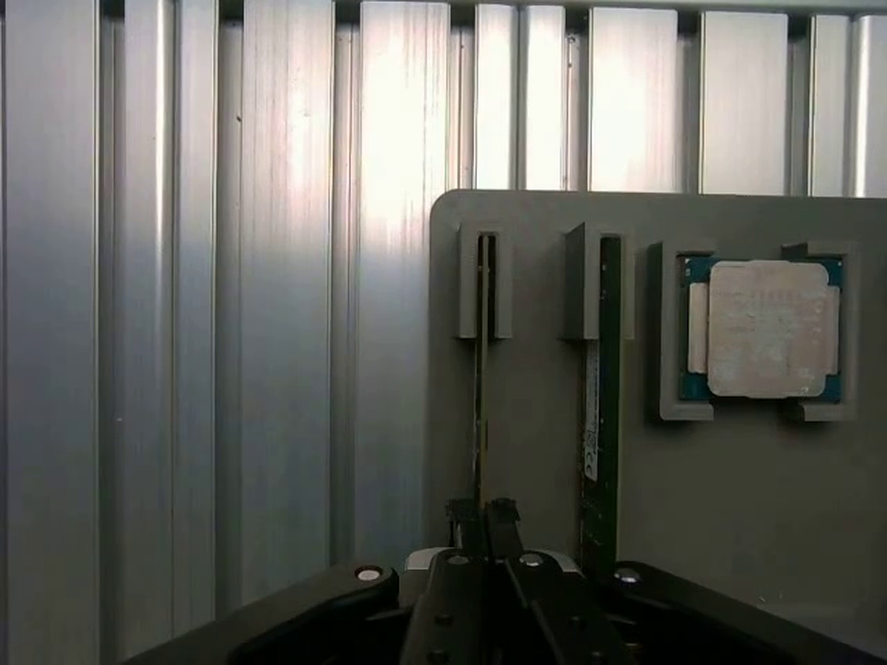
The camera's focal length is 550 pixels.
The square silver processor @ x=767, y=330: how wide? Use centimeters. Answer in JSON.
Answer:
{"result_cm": 4.3}
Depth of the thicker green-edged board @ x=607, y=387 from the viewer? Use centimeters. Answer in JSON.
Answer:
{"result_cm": 16.1}
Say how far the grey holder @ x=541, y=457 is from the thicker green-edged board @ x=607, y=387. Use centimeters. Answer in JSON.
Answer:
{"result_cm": 3.6}
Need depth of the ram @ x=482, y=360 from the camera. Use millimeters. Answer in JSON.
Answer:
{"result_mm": 162}
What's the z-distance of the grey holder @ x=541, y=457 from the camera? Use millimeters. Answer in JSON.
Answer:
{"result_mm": 182}
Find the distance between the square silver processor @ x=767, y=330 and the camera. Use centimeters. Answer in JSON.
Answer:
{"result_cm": 17.0}
